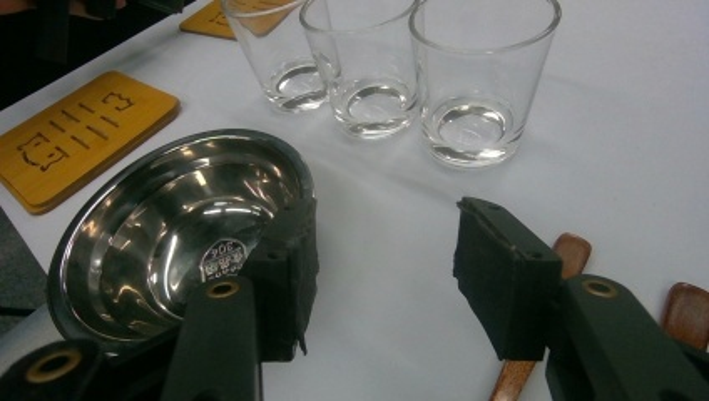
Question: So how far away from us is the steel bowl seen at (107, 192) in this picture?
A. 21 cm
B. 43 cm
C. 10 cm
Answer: A

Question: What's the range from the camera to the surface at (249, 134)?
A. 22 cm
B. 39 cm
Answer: A

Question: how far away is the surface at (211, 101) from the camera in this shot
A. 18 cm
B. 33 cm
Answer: B

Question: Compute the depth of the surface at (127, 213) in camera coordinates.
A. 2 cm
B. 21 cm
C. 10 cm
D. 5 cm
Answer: B

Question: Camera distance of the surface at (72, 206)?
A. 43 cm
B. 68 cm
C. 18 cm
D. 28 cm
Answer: D

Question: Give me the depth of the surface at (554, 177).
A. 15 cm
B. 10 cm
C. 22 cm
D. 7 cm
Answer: C

